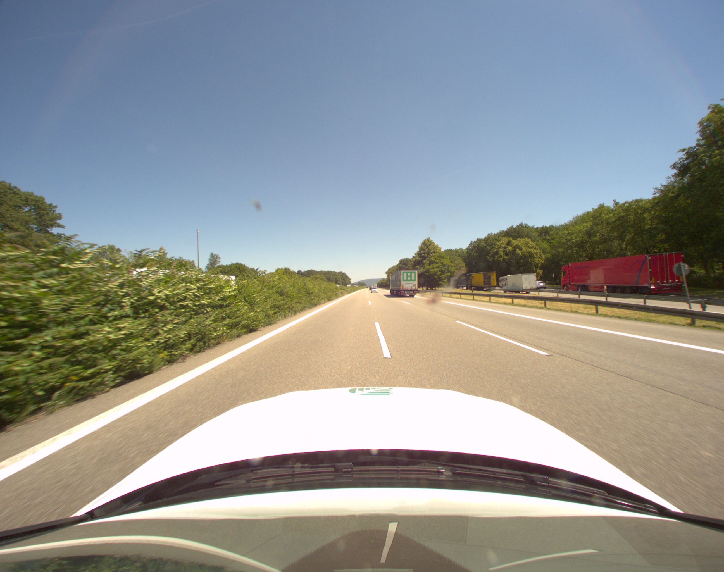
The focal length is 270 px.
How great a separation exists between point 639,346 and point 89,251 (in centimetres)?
1241

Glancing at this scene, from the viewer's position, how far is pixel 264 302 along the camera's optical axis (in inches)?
460

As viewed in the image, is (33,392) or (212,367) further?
(212,367)

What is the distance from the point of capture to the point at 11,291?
3.30 m

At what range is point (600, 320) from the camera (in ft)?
37.2

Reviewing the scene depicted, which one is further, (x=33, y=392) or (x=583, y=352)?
(x=583, y=352)

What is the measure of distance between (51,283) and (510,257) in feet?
277

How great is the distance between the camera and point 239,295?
33.5 feet

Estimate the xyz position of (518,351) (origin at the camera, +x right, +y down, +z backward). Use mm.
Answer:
(3443, 1516, -6184)

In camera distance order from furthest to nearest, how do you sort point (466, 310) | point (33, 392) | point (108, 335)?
point (466, 310)
point (108, 335)
point (33, 392)

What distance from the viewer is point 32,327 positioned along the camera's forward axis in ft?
11.9

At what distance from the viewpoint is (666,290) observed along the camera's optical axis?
24697 millimetres

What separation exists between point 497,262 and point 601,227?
116 feet

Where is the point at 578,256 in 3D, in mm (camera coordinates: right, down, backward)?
(36956, -4831, -47294)

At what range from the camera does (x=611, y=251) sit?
1654 inches

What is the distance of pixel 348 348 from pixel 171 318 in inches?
162

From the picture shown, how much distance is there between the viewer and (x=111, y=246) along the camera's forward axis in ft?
21.6

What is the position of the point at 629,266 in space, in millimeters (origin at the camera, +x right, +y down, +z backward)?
(26525, -1798, -27429)

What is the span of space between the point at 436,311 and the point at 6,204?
5985 cm

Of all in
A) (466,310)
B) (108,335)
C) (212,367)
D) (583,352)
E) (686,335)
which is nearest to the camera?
(108,335)

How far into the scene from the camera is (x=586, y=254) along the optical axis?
164ft

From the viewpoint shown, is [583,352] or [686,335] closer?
[583,352]

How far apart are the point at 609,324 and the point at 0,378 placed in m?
15.0
